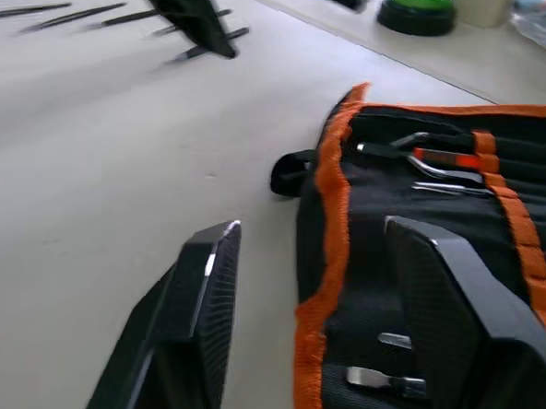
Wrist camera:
Range to point x=292, y=170? Report lengths in mm. Number only. -> 197
What is the distance between the camera and point x=16, y=22? Report lengths in mm. Number only. -> 369
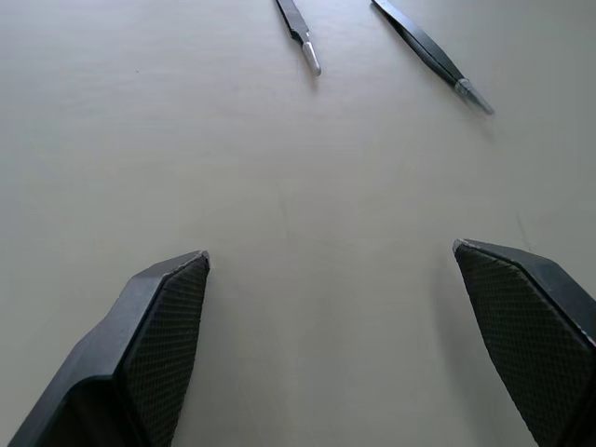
Range to point x=303, y=45? Report lengths in mm. Number only. -> 159
What is the distance between the camera and point x=323, y=137? Report lengths in mm. Number only. -> 133
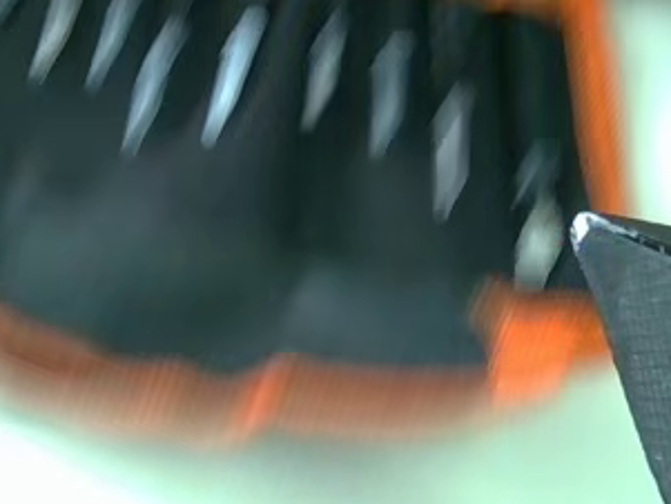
Range to point x=328, y=56? Report lengths in mm. Number only. -> 200
What is the distance between the camera and point x=277, y=56? Report lengths in mm. Number only. -> 195
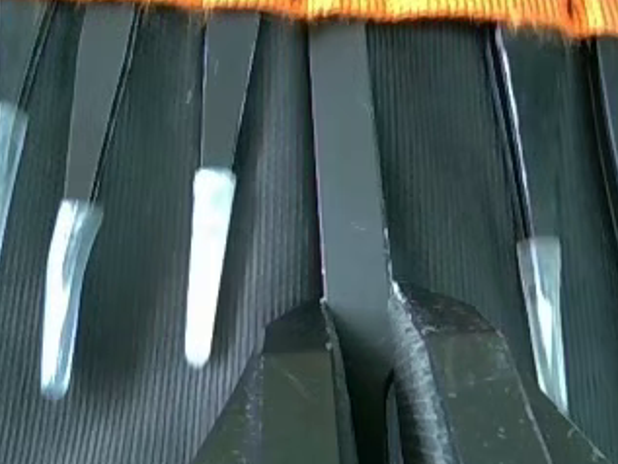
Range to point x=307, y=310? Report lengths in mm. Number only. -> 99
What is the distance between the camera and point x=203, y=223? Report lengths in mm. Number only. -> 108
